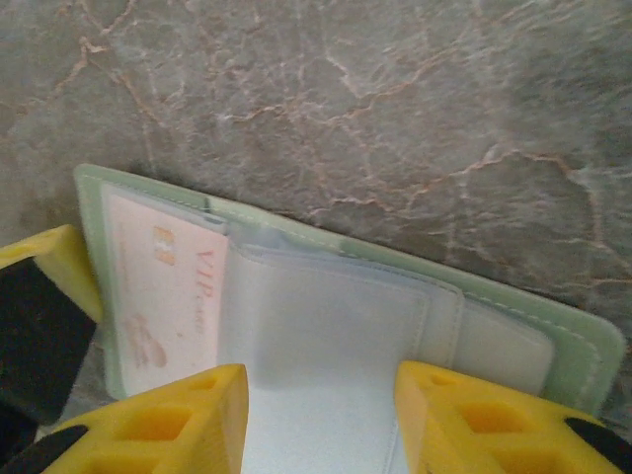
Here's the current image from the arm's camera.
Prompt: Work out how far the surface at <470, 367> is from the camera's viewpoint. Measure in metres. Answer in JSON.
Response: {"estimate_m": 0.08}

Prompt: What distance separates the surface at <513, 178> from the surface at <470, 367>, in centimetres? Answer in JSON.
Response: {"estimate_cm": 4}

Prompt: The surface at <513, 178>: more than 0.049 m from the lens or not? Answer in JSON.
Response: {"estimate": true}

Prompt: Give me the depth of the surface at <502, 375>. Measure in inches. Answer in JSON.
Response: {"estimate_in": 3}

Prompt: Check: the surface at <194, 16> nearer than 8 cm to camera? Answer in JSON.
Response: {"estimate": false}

